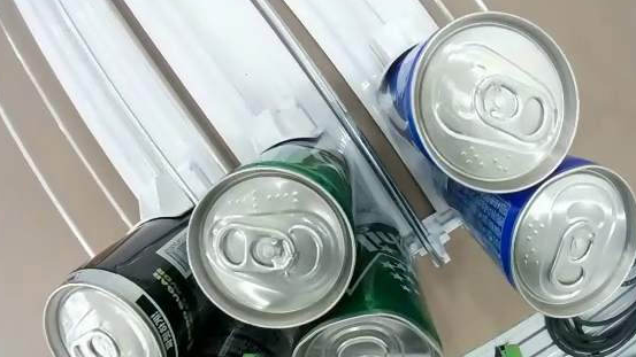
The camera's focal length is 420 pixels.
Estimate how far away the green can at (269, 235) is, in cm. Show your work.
Physical span: about 5.0 cm
Edges: (188, 241), (352, 229)
Span in the image = sqrt((352 - 188)^2 + (241 - 229)^2) = 164 px
Depth = focal length * physical span / span in the image = 420 * 5.0 / 164 = 12.8 cm
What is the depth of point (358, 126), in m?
0.239
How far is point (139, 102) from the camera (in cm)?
24.2
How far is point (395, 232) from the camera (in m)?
0.228
